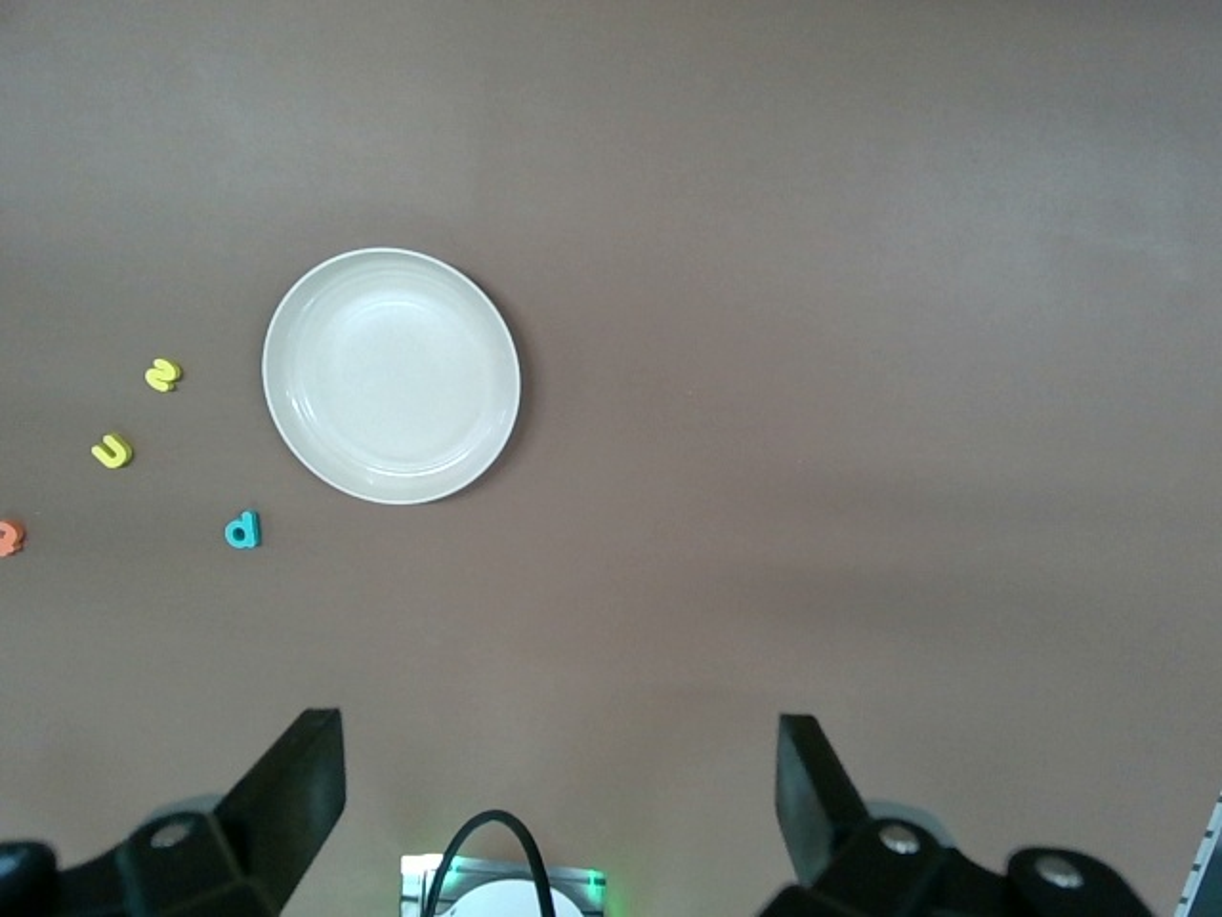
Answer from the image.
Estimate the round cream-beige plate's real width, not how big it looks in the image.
20.1 cm.
